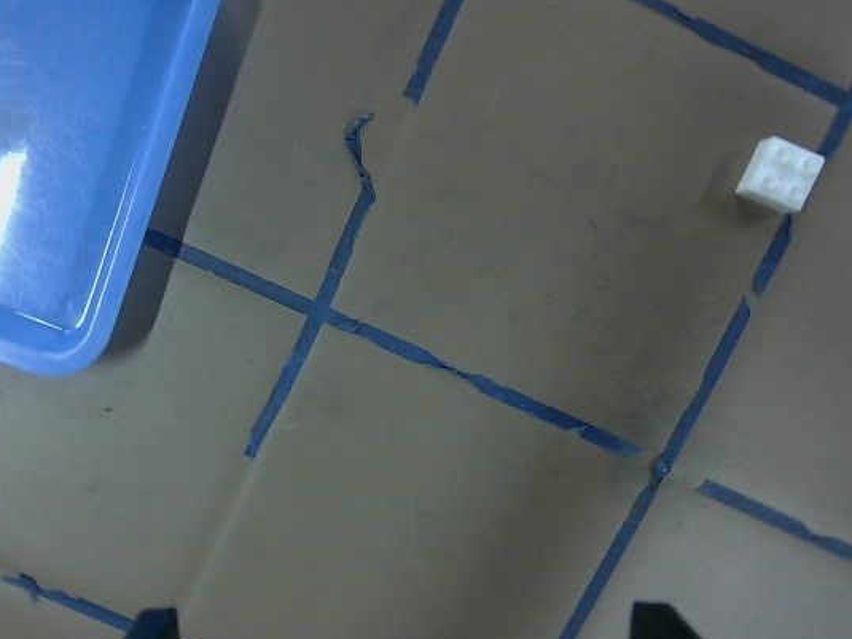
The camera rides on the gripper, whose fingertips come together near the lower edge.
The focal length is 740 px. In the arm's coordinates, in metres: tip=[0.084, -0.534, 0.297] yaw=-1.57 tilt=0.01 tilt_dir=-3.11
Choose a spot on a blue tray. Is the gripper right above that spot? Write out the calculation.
Blue tray: pixel (8, 104)
Where the gripper would land: (367, 401)
Offset right in the picture ≈ -0.207 m
Offset up in the picture ≈ 0.180 m
Picture right, in the arm's axes = (cos(yaw), sin(yaw)) = (cos(-1.57), sin(-1.57)) = (0.001, -1.000)
Picture up, in the arm's axes = (-sin(yaw), cos(yaw)) = (1.000, 0.001)
Move = offset right × picture right + offset up × picture up = -0.207 × (0.001, -1.000) + 0.180 × (1.000, 0.001) = (0.180, 0.207) m
Goal = tip + move = (0.084, -0.534) + (0.180, 0.207) = (0.264, -0.327) m
Distance to move = √(0.180² + 0.207²) = 0.274 m
Lined up (within 0.02 m)? 0.274 ≥ 0.02, so no
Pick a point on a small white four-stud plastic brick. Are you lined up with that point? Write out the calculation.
Small white four-stud plastic brick: pixel (782, 171)
Where the gripper would land: (367, 401)
Offset right in the picture ≈ 0.236 m
Offset up in the picture ≈ 0.132 m
Picture right, in the arm's axes = (cos(yaw), sin(yaw)) = (cos(-1.57), sin(-1.57)) = (0.001, -1.000)
Picture up, in the arm's axes = (-sin(yaw), cos(yaw)) = (1.000, 0.001)
Move = offset right × picture right + offset up × picture up = 0.236 × (0.001, -1.000) + 0.132 × (1.000, 0.001) = (0.132, -0.236) m
Goal = tip + move = (0.084, -0.534) + (0.132, -0.236) = (0.216, -0.770) m
Distance to move = √(0.132² + (-0.236)²) = 0.270 m
Lined up (within 0.02 m)? 0.270 ≥ 0.02, so no
